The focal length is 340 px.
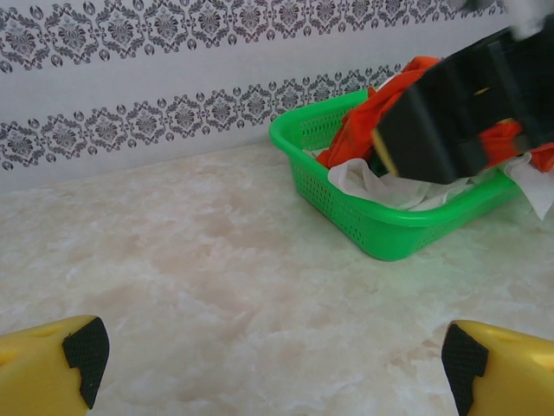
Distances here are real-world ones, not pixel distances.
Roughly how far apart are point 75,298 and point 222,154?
319 mm

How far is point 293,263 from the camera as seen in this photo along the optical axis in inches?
15.26

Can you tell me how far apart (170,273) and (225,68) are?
12.69 inches

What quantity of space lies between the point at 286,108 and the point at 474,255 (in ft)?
1.213

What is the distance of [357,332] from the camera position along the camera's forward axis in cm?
31.6

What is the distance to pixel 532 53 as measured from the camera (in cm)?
16.8

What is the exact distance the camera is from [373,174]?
32.4 centimetres

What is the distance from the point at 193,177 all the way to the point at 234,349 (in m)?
0.300

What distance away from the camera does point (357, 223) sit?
0.365m

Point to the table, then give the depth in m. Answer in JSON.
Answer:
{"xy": [173, 260], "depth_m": 0.397}

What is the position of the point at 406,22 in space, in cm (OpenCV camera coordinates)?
(22.8, -31.8, 56.8)

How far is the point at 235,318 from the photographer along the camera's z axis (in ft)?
1.094

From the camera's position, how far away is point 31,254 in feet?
1.357

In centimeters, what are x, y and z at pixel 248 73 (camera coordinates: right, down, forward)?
(-3.5, -21.7, 53.5)

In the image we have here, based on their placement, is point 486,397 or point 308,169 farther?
point 308,169

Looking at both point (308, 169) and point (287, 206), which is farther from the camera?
point (287, 206)

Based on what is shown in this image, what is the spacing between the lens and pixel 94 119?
0.502 meters

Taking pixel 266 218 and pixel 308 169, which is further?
pixel 266 218
